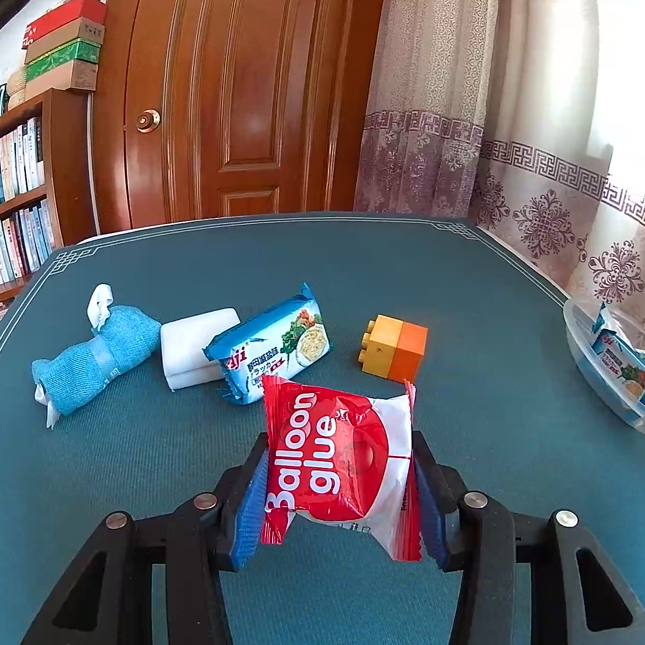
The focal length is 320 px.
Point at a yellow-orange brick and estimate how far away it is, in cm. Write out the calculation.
Location: (395, 347)
Endpoints: (362, 340), (422, 358)
Apparent span = sqrt((422 - 362)**2 + (358 - 340)**2) = 63 px
Real span ~ 4.2 cm
Distance from the camera = focal length * real span / apparent span = 320 * 4.2 / 63 = 21.3 cm
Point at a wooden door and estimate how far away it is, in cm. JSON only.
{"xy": [238, 107], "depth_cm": 65.0}
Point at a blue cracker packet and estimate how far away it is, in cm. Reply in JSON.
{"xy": [274, 350], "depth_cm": 18.9}
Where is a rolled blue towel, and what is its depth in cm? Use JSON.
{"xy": [93, 360], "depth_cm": 16.5}
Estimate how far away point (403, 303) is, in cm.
30.6
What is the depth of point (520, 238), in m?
0.51
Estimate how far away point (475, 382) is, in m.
0.24
